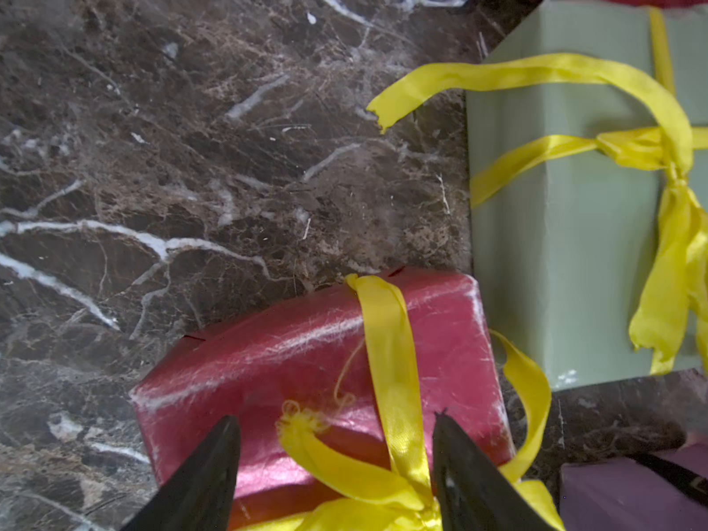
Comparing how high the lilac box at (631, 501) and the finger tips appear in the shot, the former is lower.
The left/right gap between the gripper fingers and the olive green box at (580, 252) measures 11.7 centimetres right.
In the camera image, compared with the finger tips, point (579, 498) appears lower.
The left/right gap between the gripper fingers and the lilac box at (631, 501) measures 18.1 centimetres right.
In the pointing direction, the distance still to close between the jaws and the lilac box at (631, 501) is 3.8 centimetres.
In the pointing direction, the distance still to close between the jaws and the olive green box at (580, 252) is 6.6 centimetres.
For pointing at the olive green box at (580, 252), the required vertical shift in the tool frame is up.
